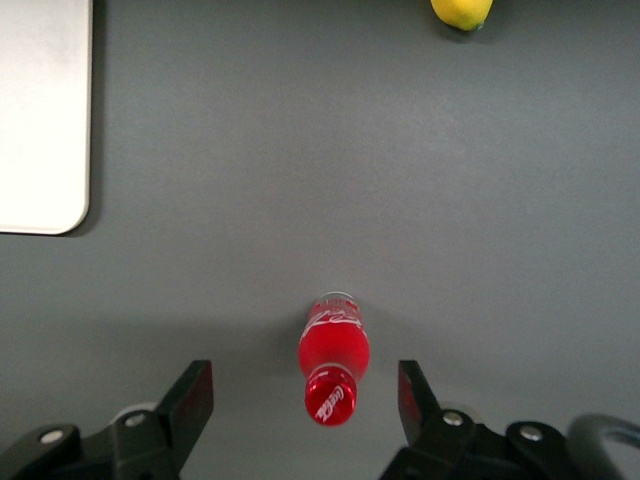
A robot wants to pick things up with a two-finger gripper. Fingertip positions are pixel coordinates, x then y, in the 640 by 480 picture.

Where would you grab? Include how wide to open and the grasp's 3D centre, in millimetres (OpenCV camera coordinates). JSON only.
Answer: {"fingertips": [[290, 361], [375, 367]], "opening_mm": 53, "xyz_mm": [5, 77, 239]}

